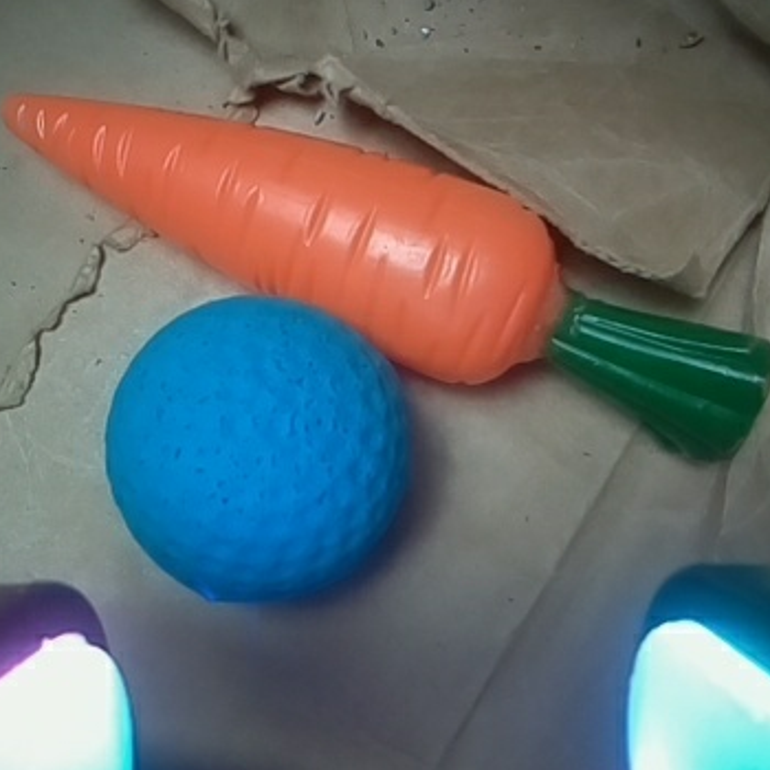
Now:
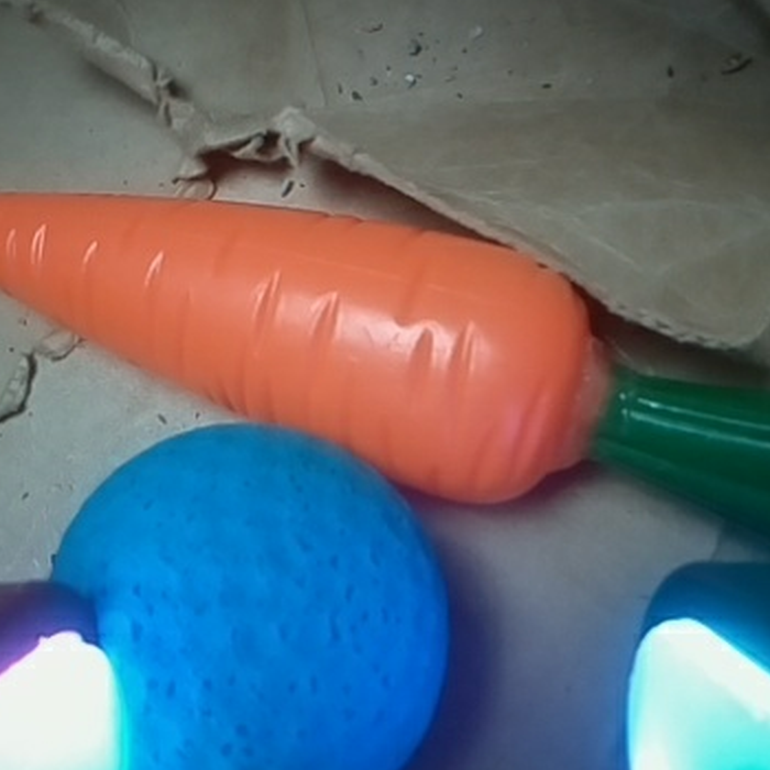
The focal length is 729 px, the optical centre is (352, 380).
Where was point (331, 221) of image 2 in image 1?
[367, 156]
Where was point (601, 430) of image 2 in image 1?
[556, 333]
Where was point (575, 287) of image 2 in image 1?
[550, 226]
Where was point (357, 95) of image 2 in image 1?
[380, 43]
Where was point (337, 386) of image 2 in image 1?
[370, 282]
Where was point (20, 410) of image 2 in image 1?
[92, 291]
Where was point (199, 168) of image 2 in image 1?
[247, 96]
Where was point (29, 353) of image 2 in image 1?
[99, 243]
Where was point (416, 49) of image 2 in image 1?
[431, 5]
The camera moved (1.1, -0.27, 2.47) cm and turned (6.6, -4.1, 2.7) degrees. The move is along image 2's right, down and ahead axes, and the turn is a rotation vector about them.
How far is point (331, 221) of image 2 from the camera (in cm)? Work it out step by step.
In image 1: (367, 156)
Lens distortion: small
Corrected for the turn = (367, 156) rotated by (-6.6, 4.1, -2.7) degrees = (410, 243)
Parallax in x = 410 - 331 = 79 px
Pixels from centre = 410 - 352 = 58 px
Depth = (focal length × move right - pixels from centre × move ahead) / parallax = (729 × 1.1 - 58 × 2.47) / 79 = (801.9 - 143.26) / 79 = 658.64 / 79 = 8.3 cm
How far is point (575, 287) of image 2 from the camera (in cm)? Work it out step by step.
In image 1: (550, 226)
Lens distortion: small
Corrected for the turn = (550, 226) rotated by (-6.6, 4.1, -2.7) degrees = (597, 299)
Parallax in x = 597 - 575 = 22 px
Pixels from centre = 597 - 352 = 245 px
Depth = (focal length × move right - pixels from centre × move ahead) / parallax = (729 × 1.1 - 245 × 2.47) / 22 = (801.9 - 605.15) / 22 = 196.75 / 22 = 8.9 cm
